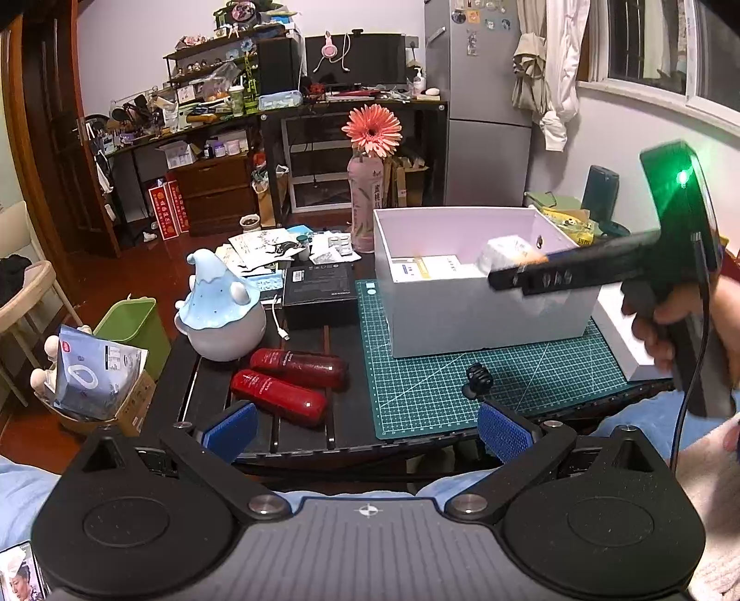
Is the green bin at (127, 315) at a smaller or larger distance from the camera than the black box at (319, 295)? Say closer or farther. farther
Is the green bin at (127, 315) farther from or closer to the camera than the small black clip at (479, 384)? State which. farther
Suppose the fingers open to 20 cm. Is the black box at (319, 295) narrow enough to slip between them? yep
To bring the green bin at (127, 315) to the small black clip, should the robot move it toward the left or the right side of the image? right
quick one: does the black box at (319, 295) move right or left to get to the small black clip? right
